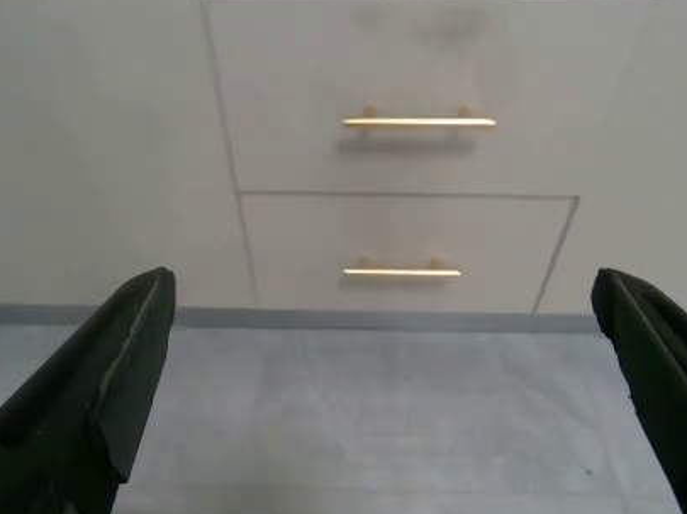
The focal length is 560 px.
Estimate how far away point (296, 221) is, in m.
0.710
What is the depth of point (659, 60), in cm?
54.0
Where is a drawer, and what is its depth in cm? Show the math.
Position in the image: (482, 236)
Edges: (252, 250), (552, 256)
Apparent size = √((552 − 252)² + (256 − 250)²) = 300 px
Actual size ≈ 40.7 cm
Distance = focal length × actual size / apparent size = 560 × 40.7 / 300 = 76.0 cm
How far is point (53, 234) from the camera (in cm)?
73.8
